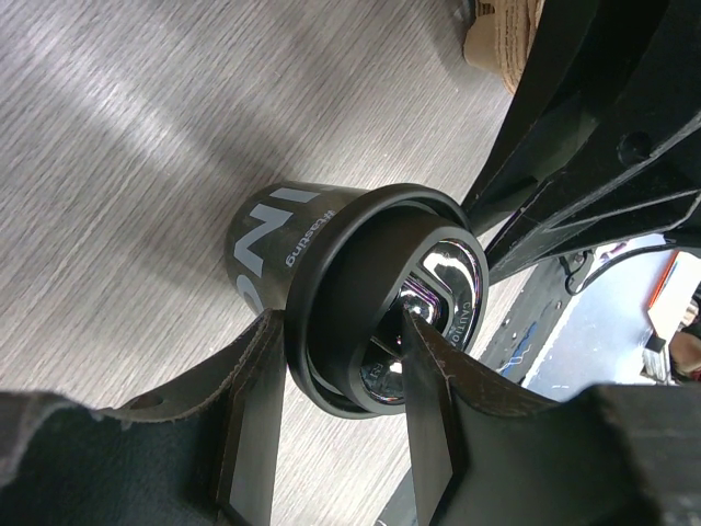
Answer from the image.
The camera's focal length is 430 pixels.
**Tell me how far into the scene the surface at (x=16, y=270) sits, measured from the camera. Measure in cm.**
About 16.0 centimeters

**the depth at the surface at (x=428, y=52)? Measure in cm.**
About 25.1 centimeters

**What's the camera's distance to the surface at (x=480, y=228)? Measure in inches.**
About 7.2 inches

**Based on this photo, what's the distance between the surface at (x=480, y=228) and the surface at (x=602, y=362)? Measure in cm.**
About 59.6 centimeters

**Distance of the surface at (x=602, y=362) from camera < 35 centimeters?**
No

